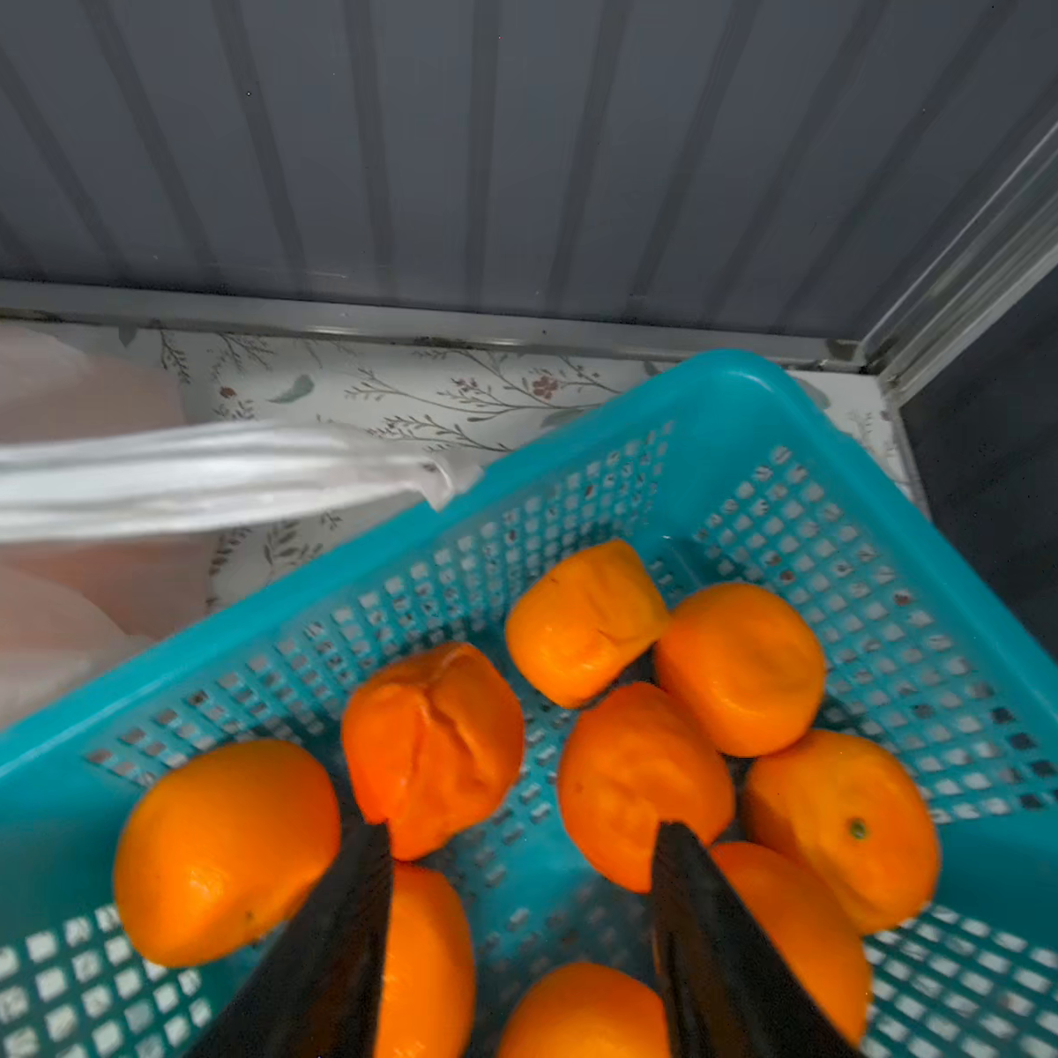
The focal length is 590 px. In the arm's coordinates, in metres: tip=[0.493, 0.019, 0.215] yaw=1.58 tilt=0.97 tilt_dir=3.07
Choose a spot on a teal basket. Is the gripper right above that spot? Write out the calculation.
Teal basket: pixel (919, 622)
Where the gripper would land: (482, 862)
Error right in the picture ≈ 0.172 m
Error up in the picture ≈ 0.082 m
Picture right, in the arm's axes = (cos(yaw), sin(yaw)) = (cos(1.58), sin(1.58)) = (-0.009, 1.000)
Picture up, in the arm's axes = (-sin(yaw), cos(yaw)) = (-1.000, -0.009)
Move = error right × picture right + error up × picture up = 0.172 × (-0.009, 1.000) + 0.082 × (-1.000, -0.009) = (-0.084, 0.171) m
Target = tip + move = (0.493, 0.019) + (-0.084, 0.171) = (0.409, 0.190) m
Distance to move = √((-0.084)² + 0.171²) = 0.191 m
Lined up (within 0.02 m)? 0.191 ≥ 0.02, so no
